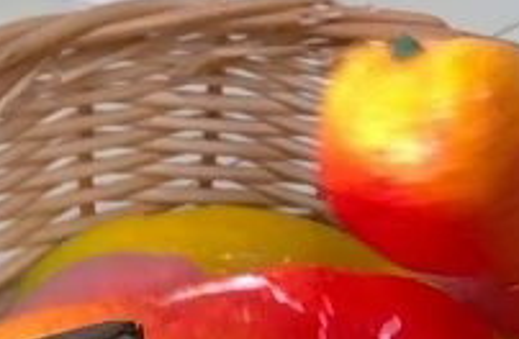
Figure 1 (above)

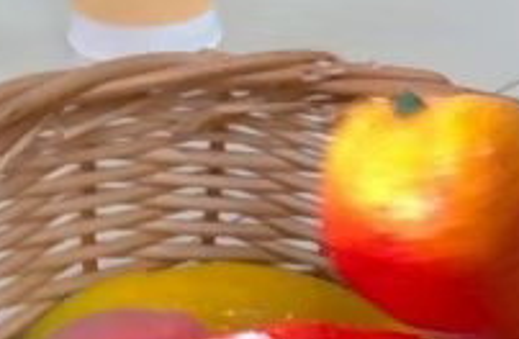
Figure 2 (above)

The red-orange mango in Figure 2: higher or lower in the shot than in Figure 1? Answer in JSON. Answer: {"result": "lower"}
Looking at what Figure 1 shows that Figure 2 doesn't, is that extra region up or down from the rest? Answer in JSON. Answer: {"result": "down"}
